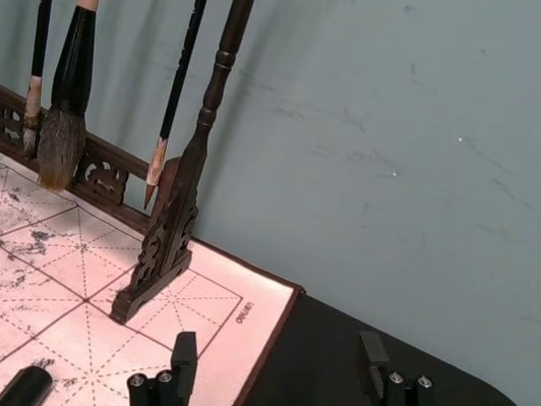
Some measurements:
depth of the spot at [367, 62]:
356 millimetres.
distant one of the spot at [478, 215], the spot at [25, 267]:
The spot at [478, 215].
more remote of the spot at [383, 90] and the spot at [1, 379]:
The spot at [383, 90].
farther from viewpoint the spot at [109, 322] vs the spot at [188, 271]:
The spot at [188, 271].
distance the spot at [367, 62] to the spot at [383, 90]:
28 millimetres.
